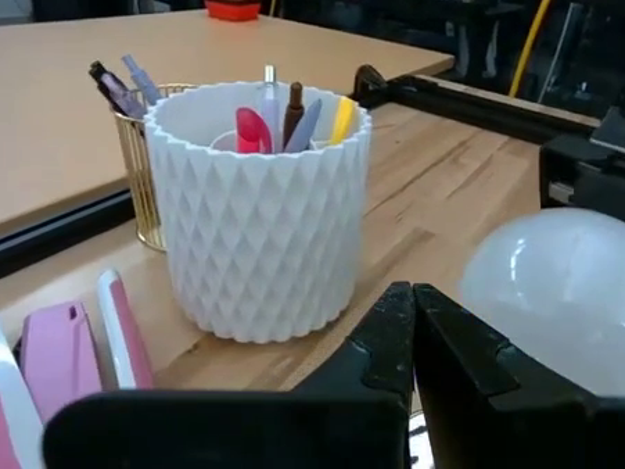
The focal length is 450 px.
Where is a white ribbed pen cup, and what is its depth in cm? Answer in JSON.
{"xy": [262, 204], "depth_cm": 20.8}
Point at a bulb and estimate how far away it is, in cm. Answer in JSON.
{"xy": [581, 296], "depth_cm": 12.9}
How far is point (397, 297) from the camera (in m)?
0.094
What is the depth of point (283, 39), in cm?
100.0
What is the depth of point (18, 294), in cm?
28.2
